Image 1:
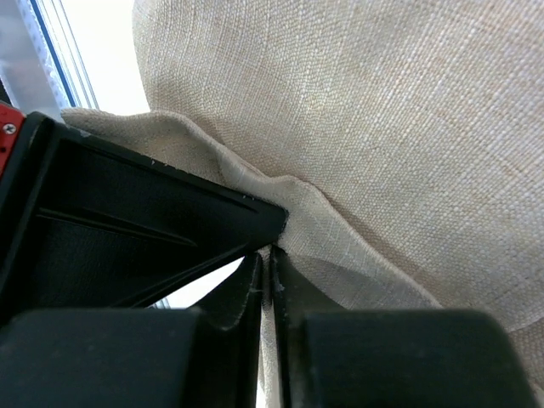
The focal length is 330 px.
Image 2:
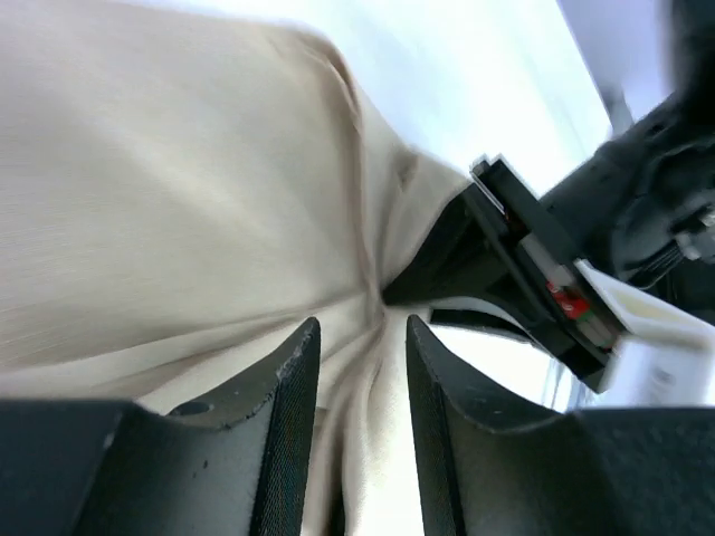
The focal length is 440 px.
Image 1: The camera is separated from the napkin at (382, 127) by 90 mm.
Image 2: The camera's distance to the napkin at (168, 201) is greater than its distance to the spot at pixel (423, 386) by 87 mm.
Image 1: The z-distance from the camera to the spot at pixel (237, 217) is 121 mm.
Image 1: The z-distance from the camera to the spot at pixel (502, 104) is 69 mm.
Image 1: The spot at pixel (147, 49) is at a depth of 143 mm.
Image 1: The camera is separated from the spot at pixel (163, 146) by 135 mm.
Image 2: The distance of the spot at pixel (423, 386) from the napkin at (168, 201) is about 145 mm.
